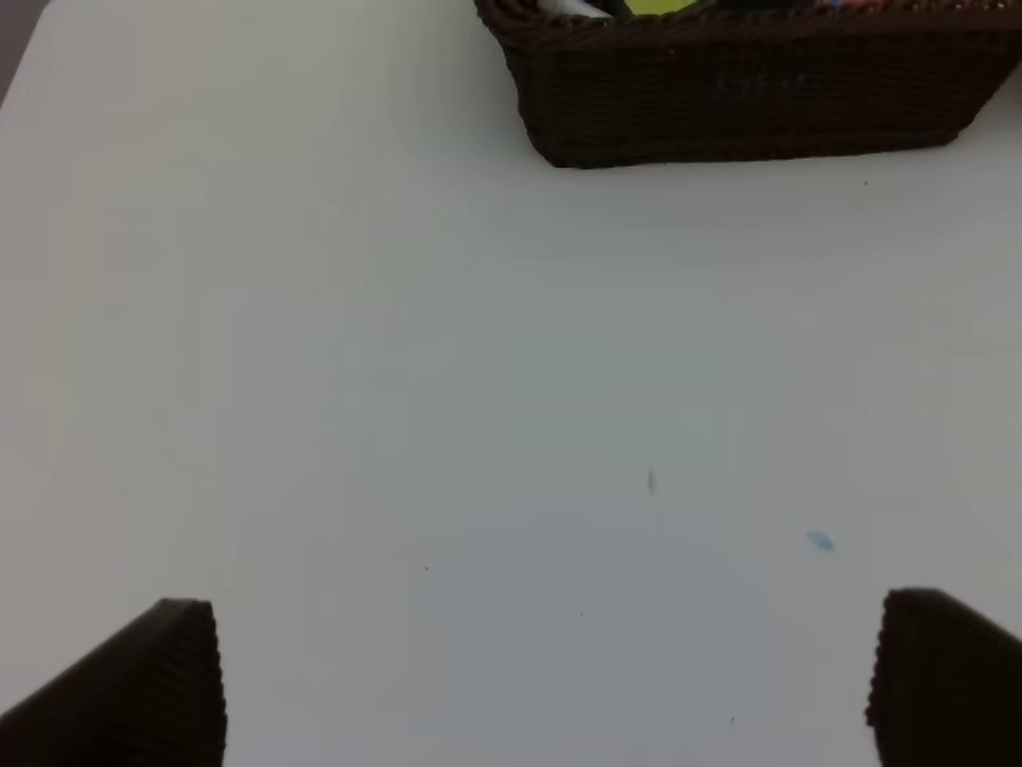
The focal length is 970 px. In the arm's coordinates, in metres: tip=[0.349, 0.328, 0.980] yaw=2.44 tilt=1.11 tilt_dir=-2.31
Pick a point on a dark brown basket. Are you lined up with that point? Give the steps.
Dark brown basket: at (767, 96)
Going straight down, the gripper lands: below the picture
Gap right in the picture ≈ 0.140 m
Gap up in the picture ≈ 0.381 m
Picture right, in the arm's axes = (cos(yaw), sin(yaw)) = (cos(2.44), sin(2.44)) = (-0.764, 0.645)
Picture up, in the arm's axes = (-sin(yaw), cos(yaw)) = (-0.645, -0.764)
Move = gap right · picture right + gap up · picture up = 0.140 · (-0.764, 0.645) + 0.381 · (-0.645, -0.764) = (-0.353, -0.201) m
Target = tip + move = (0.349, 0.328) + (-0.353, -0.201) = (-0.004, 0.127) m
Distance to move = √((-0.353)² + (-0.201)²) = 0.406 m
Lined up (within 0.02 m)? 0.406 ≥ 0.02, so no
